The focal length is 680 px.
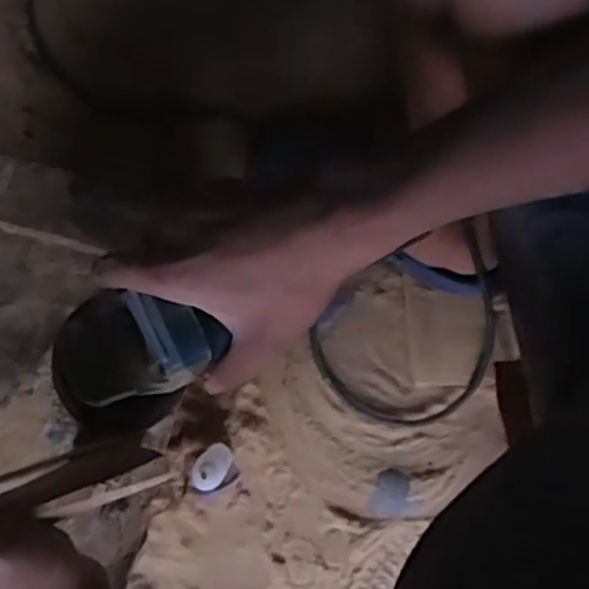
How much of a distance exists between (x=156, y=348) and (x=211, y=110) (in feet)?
1.478

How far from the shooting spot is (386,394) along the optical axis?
74.3cm

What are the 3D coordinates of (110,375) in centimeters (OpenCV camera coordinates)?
(-10.7, 4.6, 39.8)

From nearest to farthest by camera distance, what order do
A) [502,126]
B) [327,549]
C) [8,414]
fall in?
[502,126], [8,414], [327,549]

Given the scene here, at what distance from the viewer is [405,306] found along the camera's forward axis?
0.736 m

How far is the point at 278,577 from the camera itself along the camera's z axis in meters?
0.706

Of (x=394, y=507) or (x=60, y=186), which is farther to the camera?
(x=394, y=507)

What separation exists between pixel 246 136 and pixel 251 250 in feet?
1.396

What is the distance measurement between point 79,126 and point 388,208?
0.522 metres

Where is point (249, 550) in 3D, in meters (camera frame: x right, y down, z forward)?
(-0.048, 0.238, 0.707)

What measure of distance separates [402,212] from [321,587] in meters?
0.471

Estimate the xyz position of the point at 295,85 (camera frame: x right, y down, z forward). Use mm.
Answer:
(3, -236, 747)

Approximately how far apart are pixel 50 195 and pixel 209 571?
0.393 meters

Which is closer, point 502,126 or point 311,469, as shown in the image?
point 502,126

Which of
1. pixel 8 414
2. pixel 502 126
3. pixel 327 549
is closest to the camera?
pixel 502 126

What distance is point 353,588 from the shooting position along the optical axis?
710mm

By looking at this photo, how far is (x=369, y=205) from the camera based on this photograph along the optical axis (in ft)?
1.147

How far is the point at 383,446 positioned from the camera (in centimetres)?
73.5

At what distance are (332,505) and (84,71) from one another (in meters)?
0.544

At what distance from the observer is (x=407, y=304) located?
73.5 centimetres

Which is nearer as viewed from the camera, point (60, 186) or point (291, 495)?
point (60, 186)

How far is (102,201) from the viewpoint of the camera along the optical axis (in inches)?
22.67

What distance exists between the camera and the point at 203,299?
36.6cm
